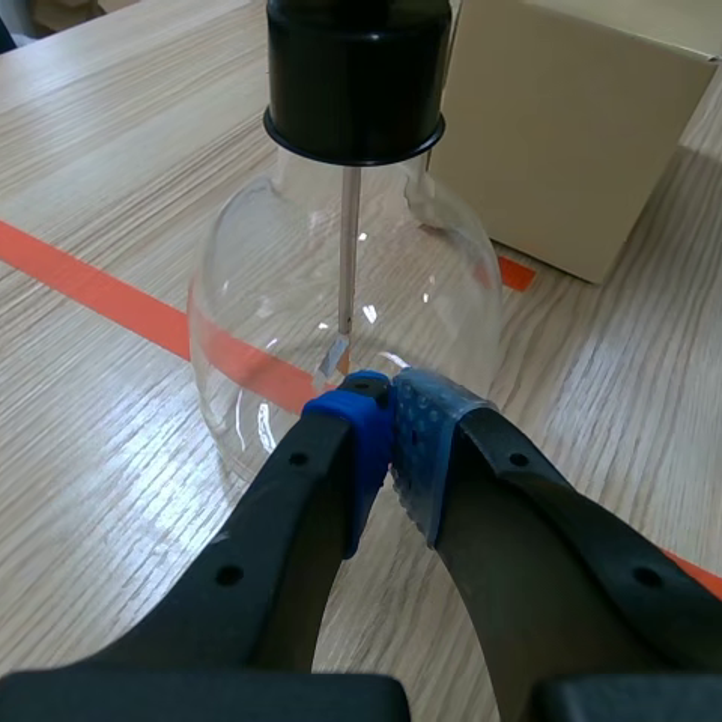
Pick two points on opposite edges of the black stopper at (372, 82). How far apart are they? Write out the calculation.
Physical size ≈ 3.4 cm
Opposite edges: (271, 82), (442, 82)
Size in pixels = 442 - 271 = 171 px
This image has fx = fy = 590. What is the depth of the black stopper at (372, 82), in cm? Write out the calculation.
Distance = focal length · physical size / size in pixels = 590 · 3.4 / 171 = 11.7 cm
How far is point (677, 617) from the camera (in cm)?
6.1
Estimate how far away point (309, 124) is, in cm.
11.6
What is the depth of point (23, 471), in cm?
19.4
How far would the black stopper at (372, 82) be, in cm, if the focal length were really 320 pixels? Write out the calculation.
Distance = focal length · physical size / size in pixels = 320 · 3.4 / 171 = 6.4 cm
